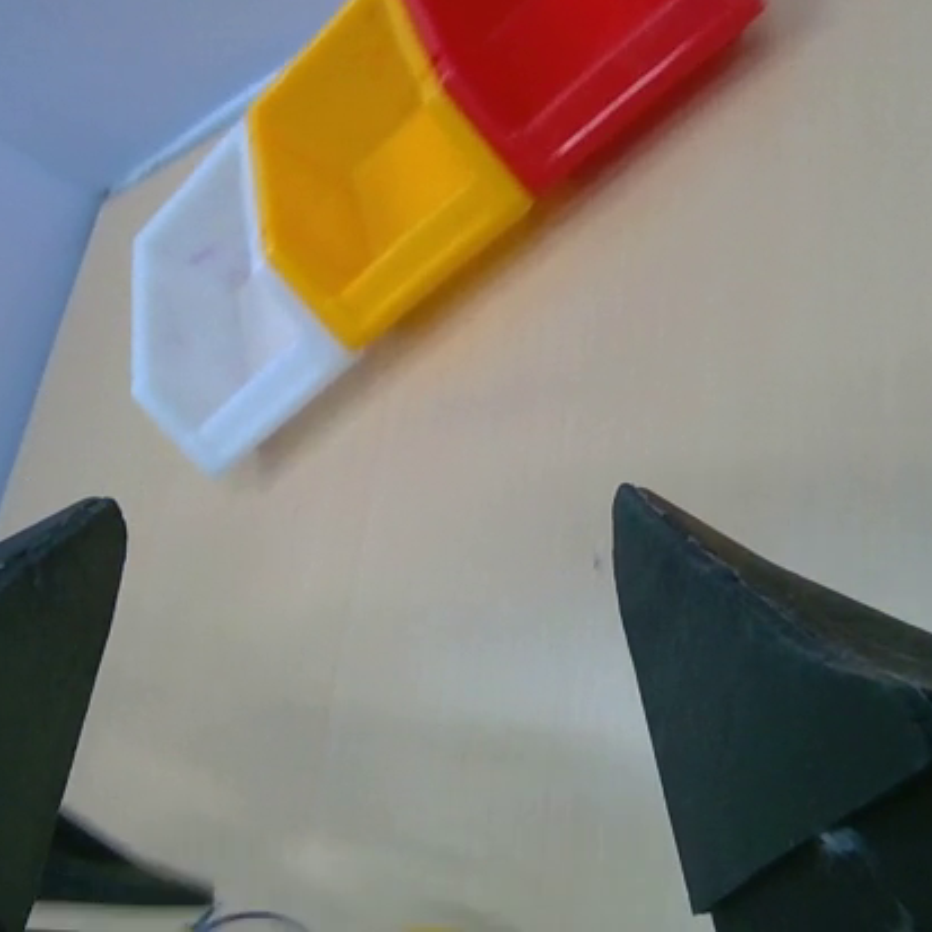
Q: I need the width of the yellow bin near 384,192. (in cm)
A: Approximately 11.8 cm.
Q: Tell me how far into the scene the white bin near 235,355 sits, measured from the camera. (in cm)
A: That's 58.2 cm.
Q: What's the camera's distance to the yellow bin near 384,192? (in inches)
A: Roughly 21.2 in.
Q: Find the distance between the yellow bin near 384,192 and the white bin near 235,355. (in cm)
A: They're about 14.4 cm apart.
